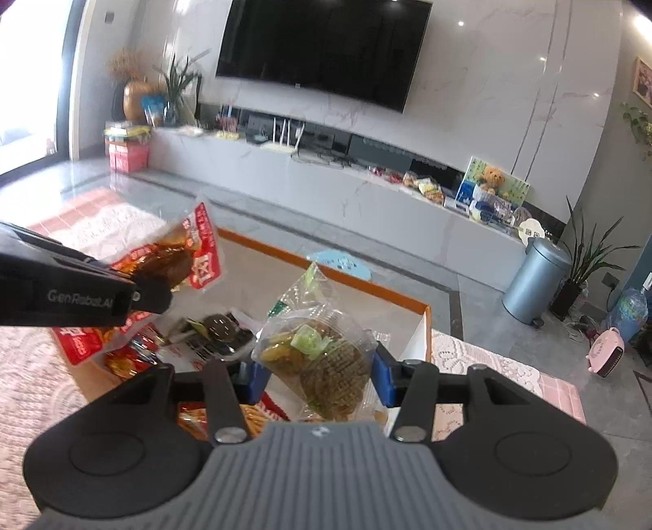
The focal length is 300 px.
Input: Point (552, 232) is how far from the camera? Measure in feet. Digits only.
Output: 4.8
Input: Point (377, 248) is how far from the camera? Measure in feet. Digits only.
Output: 5.1
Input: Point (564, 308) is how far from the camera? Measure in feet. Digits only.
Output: 4.6
